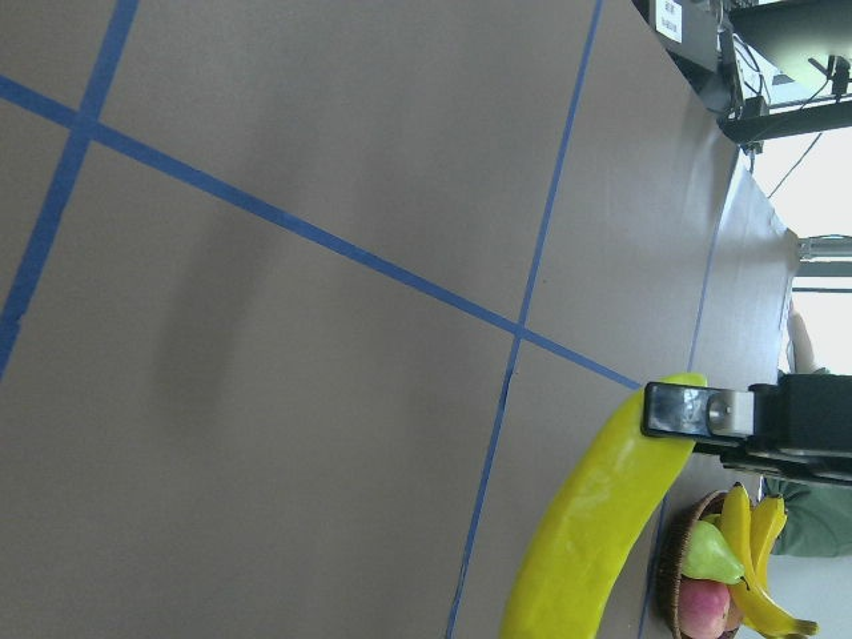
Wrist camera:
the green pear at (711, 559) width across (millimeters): 64
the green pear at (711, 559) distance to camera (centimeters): 78.5
